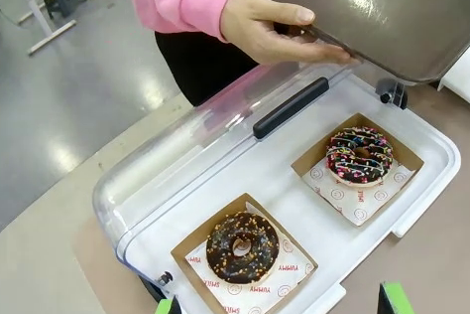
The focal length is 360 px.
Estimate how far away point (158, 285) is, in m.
0.378
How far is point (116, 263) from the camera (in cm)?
47.4
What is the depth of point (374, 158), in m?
0.474
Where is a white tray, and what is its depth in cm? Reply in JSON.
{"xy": [252, 166], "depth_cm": 53.0}
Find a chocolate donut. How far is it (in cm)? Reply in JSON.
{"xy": [245, 268], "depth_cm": 42.6}
